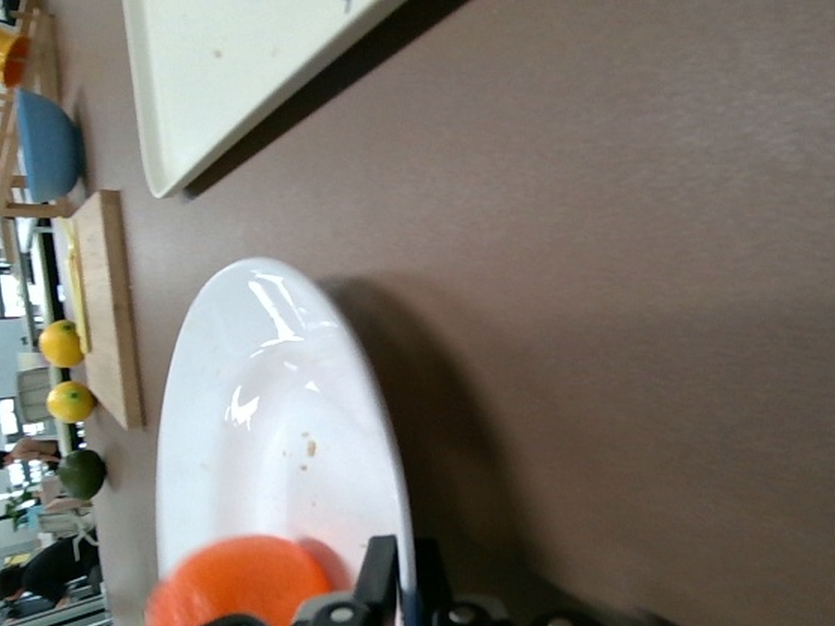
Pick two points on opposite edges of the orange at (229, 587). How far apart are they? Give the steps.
Real span ≈ 6.5 cm
Edge pixels: (151, 597), (333, 576)
Span in pixels = √((333 − 151)² + (597 − 576)²) = 183 px
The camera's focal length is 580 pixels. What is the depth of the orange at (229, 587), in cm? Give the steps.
Distance from the camera = focal length × real span / span in pixels = 580 × 6.5 / 183 = 20.6 cm
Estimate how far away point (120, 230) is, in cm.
55.7
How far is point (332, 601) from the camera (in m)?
0.124
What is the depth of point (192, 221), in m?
0.359
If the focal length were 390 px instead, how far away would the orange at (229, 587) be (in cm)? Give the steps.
Distance from the camera = focal length × real span / span in pixels = 390 × 6.5 / 183 = 13.9 cm
